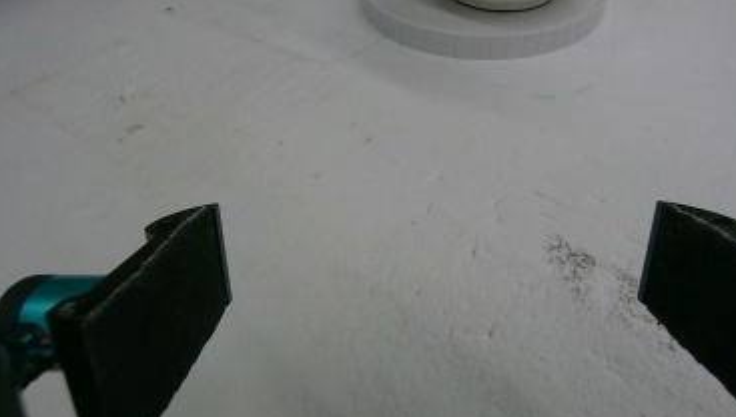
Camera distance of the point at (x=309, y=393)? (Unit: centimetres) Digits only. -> 14.0
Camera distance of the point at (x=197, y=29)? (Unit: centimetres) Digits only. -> 30.7
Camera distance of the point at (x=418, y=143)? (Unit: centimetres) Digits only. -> 21.2
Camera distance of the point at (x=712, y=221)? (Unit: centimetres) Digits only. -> 7.7
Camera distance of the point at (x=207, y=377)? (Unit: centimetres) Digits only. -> 14.6
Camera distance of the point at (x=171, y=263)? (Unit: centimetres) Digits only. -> 7.4
